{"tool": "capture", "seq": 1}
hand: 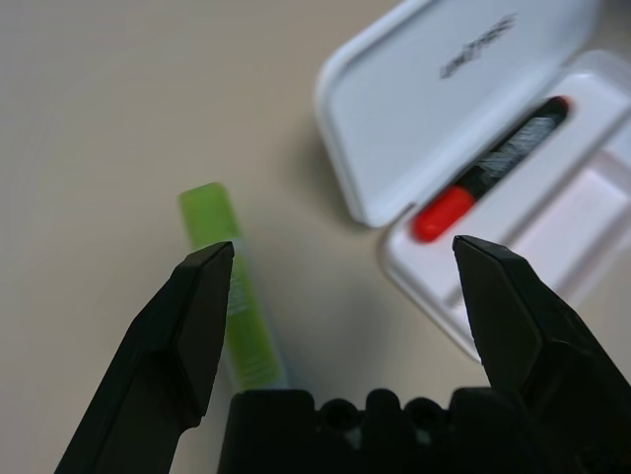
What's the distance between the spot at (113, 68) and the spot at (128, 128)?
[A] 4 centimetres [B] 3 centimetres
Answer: A
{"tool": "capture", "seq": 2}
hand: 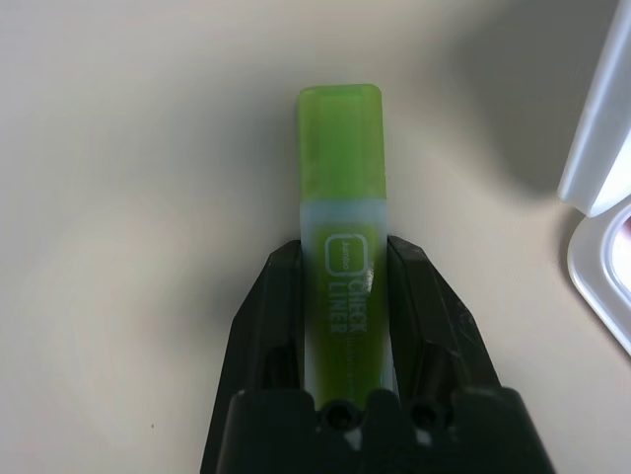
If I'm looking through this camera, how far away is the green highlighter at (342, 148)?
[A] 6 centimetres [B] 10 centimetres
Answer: B
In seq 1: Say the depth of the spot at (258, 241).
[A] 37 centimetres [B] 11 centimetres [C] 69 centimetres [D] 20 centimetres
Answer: D
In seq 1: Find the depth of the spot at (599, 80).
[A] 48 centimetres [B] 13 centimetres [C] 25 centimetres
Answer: C
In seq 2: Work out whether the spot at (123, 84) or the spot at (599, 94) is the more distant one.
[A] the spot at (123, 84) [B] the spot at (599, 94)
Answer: A
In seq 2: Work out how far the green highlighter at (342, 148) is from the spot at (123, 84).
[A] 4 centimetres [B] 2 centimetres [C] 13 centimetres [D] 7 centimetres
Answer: D
